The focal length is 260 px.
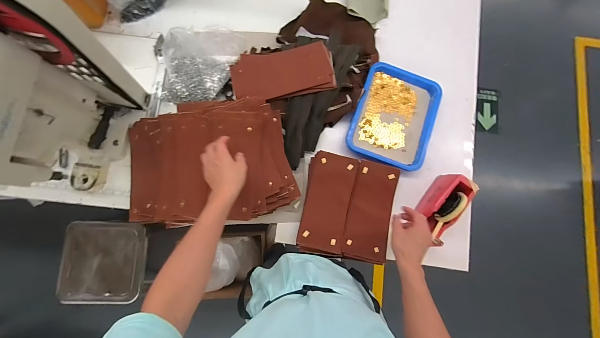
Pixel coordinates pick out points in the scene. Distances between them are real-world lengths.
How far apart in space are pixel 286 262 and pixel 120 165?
1.749 feet

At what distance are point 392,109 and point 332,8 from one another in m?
0.334

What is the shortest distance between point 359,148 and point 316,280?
36.0cm

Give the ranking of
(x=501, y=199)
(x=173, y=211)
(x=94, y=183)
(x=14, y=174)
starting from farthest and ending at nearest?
(x=501, y=199) > (x=94, y=183) > (x=173, y=211) > (x=14, y=174)

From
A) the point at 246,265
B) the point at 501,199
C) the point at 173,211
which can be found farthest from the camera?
the point at 501,199

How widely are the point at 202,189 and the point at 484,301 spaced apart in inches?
80.51

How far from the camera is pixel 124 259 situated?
927 millimetres

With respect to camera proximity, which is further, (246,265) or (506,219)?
(506,219)

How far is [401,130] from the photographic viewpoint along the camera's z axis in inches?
28.76

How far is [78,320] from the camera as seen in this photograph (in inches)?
52.77

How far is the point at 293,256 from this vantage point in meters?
0.632

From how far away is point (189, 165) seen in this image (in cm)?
64.6

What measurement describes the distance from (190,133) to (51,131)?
0.282 metres

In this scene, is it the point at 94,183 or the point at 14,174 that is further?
the point at 94,183

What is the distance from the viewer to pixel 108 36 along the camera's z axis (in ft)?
2.156

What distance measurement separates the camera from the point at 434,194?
668 mm

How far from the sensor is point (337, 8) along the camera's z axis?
2.386ft

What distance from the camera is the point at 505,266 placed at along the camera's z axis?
1.652m

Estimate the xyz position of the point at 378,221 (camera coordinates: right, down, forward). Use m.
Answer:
(0.208, 0.138, 0.672)

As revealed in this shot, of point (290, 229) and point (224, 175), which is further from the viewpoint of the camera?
point (290, 229)

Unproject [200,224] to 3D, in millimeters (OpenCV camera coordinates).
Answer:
(-182, 102, 467)

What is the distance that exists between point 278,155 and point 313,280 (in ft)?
1.039

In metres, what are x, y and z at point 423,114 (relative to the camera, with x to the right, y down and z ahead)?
(0.357, -0.156, 0.737)
